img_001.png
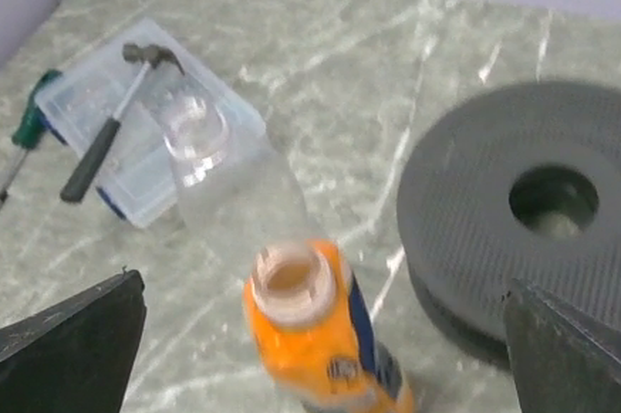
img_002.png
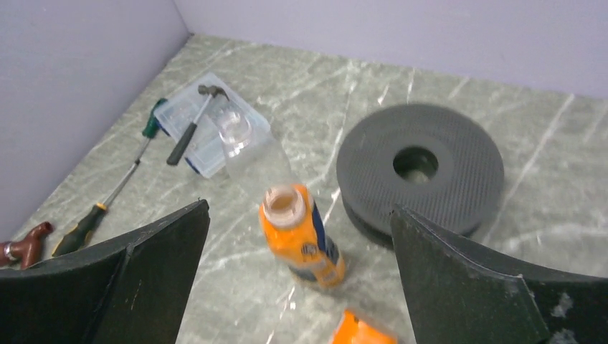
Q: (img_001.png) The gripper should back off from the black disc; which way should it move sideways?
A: Left.
